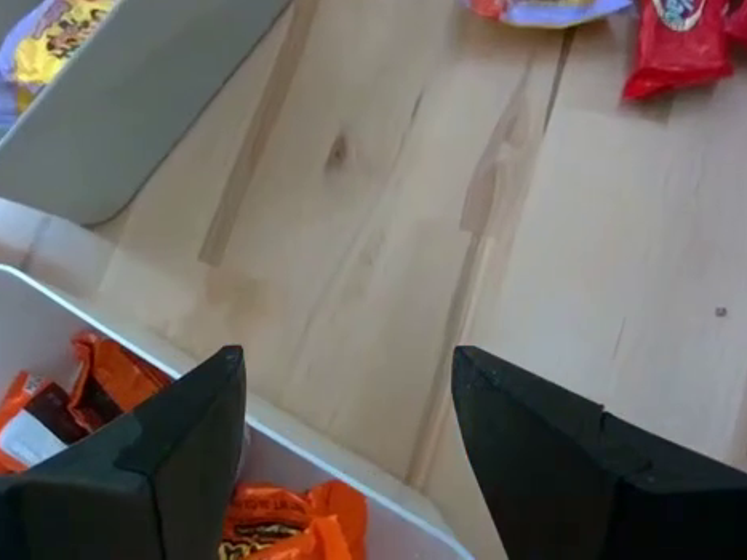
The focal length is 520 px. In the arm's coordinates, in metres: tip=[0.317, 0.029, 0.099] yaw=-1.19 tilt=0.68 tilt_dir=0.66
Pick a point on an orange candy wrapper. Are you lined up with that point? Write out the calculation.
Orange candy wrapper: at (287, 525)
Spot straight below the gripper: (387, 400)
Gap right in the image ≈ -0.035 m
Gap up in the image ≈ -0.044 m
Image right, in the arm's axes = (cos(yaw), sin(yaw)) = (cos(-1.19), sin(-1.19)) = (0.372, -0.928)
Image up, in the arm's axes = (-sin(yaw), cos(yaw)) = (0.928, 0.372)
Move = gap right · image right + gap up · image up = -0.035 · (0.372, -0.928) + (-0.044) · (0.928, 0.372) = (-0.054, 0.016) m
Target = tip + move = (0.317, 0.029) + (-0.054, 0.016) = (0.263, 0.045) m
Length of the move = √((-0.054)² + 0.016²) = 0.056 m
Lined up (within 0.02 m)? 0.056 ≥ 0.02, so no
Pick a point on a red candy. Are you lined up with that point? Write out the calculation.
Red candy: at (680, 40)
Spot straight below the gripper: (387, 400)
Gap right in the image ≈ 0.122 m
Gap up in the image ≈ 0.132 m
Image right, in the arm's axes = (cos(yaw), sin(yaw)) = (cos(-1.19), sin(-1.19)) = (0.372, -0.928)
Image up, in the arm's axes = (-sin(yaw), cos(yaw)) = (0.928, 0.372)
Move = gap right · image right + gap up · image up = 0.122 · (0.372, -0.928) + 0.132 · (0.928, 0.372) = (0.168, -0.064) m
Target = tip + move = (0.317, 0.029) + (0.168, -0.064) = (0.485, -0.035) m
Length of the move = √(0.168² + (-0.064)²) = 0.180 m
Lined up (within 0.02 m)? 0.180 ≥ 0.02, so no
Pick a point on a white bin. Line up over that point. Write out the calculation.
White bin: at (2, 320)
Spot straight below the gripper: (387, 400)
Gap right in the image ≈ -0.135 m
Gap up in the image ≈ 0.027 m
Image right, in the arm's axes = (cos(yaw), sin(yaw)) = (cos(-1.19), sin(-1.19)) = (0.372, -0.928)
Image up, in the arm's axes = (-sin(yaw), cos(yaw)) = (0.928, 0.372)
Move = gap right · image right + gap up · image up = -0.135 · (0.372, -0.928) + 0.027 · (0.928, 0.372) = (-0.025, 0.135) m
Target = tip + move = (0.317, 0.029) + (-0.025, 0.135) = (0.292, 0.164) m
Length of the move = √((-0.025)² + 0.135²) = 0.137 m
Lined up before moving (within 0.02 m)? 0.137 ≥ 0.02, so no
